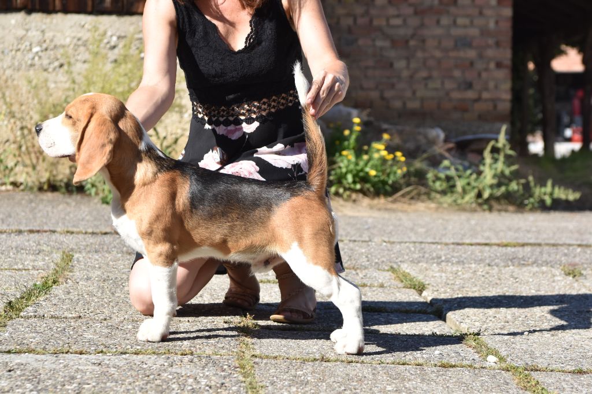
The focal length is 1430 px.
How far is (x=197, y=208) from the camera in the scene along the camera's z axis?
19.5 ft

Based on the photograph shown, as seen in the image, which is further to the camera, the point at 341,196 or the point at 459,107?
the point at 459,107

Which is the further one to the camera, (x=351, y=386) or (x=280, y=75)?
(x=280, y=75)

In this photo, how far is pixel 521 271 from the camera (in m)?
9.36

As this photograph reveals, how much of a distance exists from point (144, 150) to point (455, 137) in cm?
1403

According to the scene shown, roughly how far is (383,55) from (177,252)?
13.8 meters

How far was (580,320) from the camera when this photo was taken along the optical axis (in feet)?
23.6

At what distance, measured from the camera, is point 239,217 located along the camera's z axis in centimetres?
596

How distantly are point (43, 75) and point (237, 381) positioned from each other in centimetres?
1024

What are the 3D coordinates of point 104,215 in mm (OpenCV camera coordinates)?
(-1676, 160, 12562)

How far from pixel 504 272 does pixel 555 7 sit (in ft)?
57.1

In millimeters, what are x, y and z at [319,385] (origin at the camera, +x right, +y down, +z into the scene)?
(86, 674, 5129)

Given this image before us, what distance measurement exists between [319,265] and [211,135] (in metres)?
1.92

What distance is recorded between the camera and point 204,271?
7.28 meters

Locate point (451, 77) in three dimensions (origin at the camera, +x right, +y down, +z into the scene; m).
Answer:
(2.12, -1.63, 19.58)

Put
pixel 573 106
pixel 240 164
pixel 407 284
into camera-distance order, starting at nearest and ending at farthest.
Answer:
1. pixel 240 164
2. pixel 407 284
3. pixel 573 106

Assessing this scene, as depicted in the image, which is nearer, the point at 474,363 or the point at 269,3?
the point at 474,363

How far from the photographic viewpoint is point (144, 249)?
19.4ft

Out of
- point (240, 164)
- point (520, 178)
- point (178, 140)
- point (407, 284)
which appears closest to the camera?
point (240, 164)

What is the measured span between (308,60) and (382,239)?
4638 mm

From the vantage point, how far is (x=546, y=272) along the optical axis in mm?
9352

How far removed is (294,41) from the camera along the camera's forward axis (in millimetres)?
7586

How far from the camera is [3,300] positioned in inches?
273
